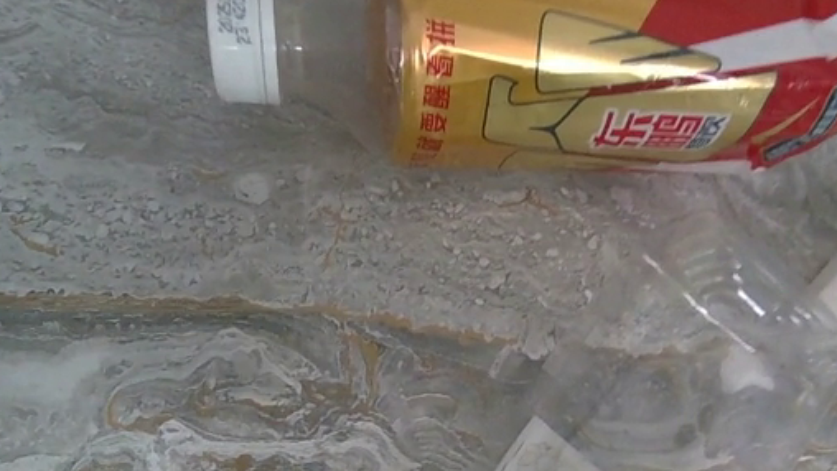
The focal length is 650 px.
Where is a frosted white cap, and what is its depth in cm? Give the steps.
Pixel: (239, 7)
Edge pixels: (210, 45), (274, 40)
Apparent size = √((274 − 210)² + (45 − 40)²) = 64 px
Physical size ≈ 1.6 cm
Depth = focal length × physical size / apparent size = 650 × 1.6 / 64 = 16.2 cm
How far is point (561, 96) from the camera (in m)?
0.165
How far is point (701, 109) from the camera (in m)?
0.175
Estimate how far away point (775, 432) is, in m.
0.231
